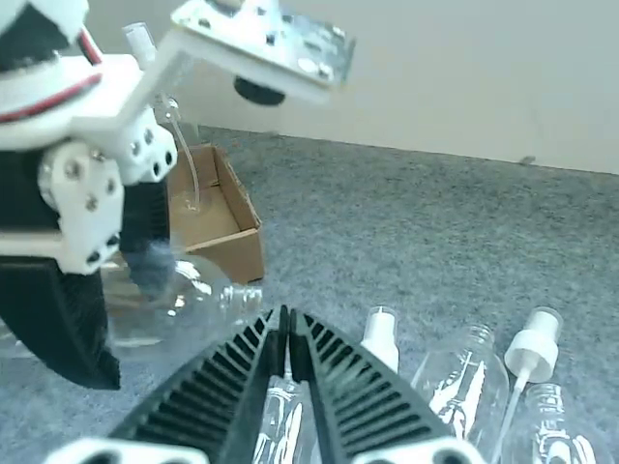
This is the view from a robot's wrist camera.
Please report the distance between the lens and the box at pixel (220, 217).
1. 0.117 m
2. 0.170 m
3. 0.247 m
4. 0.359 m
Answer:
4
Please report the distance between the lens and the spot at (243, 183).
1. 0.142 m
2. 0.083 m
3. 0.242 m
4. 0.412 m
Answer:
4
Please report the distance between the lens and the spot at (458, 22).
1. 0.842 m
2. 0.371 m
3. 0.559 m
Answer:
2
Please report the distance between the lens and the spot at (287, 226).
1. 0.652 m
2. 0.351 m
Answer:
2
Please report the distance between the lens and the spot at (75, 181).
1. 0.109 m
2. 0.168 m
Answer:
1
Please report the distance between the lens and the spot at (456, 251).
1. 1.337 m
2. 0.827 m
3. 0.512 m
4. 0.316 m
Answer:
4
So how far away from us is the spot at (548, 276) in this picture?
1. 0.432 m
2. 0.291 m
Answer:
2
